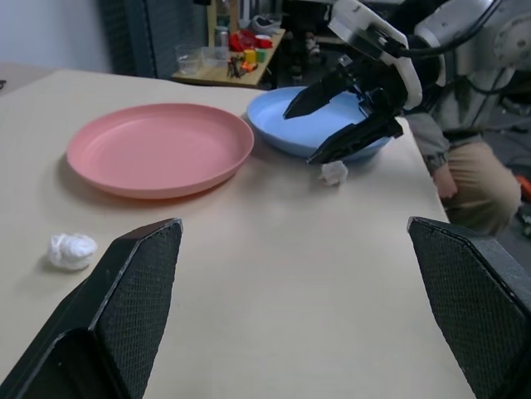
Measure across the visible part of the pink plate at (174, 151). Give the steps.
Real span ≈ 18.4 cm
Edge pixels: (67, 151), (250, 151)
Span in the image = 250 − 67 = 183 px
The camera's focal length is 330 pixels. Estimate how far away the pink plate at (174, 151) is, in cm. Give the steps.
Distance = focal length × real span ÷ span in the image = 330 × 18.4 ÷ 183 = 33.2 cm
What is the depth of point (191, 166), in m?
0.34
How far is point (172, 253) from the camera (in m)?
0.09
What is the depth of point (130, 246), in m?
0.07
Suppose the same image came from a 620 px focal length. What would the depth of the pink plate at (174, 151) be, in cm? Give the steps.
Distance = focal length × real span ÷ span in the image = 620 × 18.4 ÷ 183 = 62.3 cm
